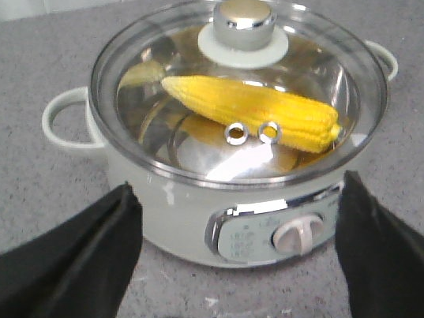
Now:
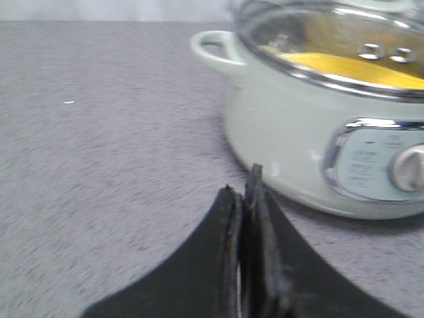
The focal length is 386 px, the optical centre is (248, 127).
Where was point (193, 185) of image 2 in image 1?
hidden
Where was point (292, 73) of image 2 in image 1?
[152, 170]
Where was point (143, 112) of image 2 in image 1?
[22, 163]
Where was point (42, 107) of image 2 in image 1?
out of view
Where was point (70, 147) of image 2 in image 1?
out of view
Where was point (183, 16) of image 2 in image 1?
[59, 5]
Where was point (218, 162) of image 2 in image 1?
hidden
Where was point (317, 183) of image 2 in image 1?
[207, 254]
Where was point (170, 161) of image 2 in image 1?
hidden
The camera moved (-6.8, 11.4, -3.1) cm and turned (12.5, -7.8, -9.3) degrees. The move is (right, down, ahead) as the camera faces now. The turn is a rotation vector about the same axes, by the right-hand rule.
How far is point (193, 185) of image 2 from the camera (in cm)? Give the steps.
In image 1: hidden, so can't triangulate
Depth by eye ≈ 36.8 cm
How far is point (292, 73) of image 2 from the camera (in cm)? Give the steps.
In image 1: (152, 170)
Lens distortion: small
Without the rotation = (152, 170) rotated by (-12.5, 7.8, 9.3) degrees = (191, 244)
Disparity in y = 244 − 73 = 171 px
Pixels from centre = 244 − 127 = 117 px
Depth = (focal length × move down − pixels from centre × move ahead) / disparity = (386 × 11.4 − 117 × (-3.1)) / 171 = (4400.4 − (-362.7)) / 171 = 4763.1 / 171 = 27.9 cm
